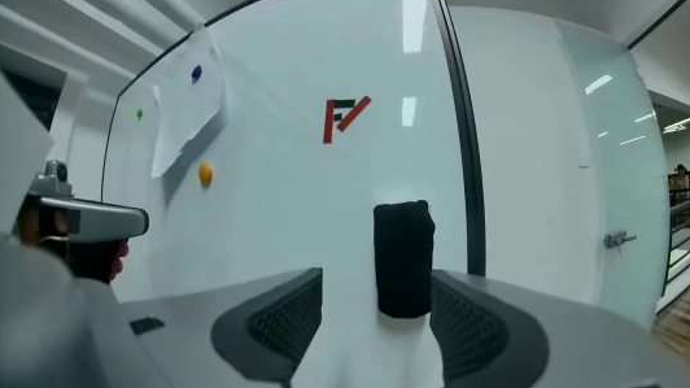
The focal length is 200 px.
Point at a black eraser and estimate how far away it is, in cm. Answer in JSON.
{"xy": [404, 258], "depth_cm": 18.3}
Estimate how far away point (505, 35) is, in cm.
93.9
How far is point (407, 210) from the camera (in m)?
0.188
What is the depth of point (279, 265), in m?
0.217
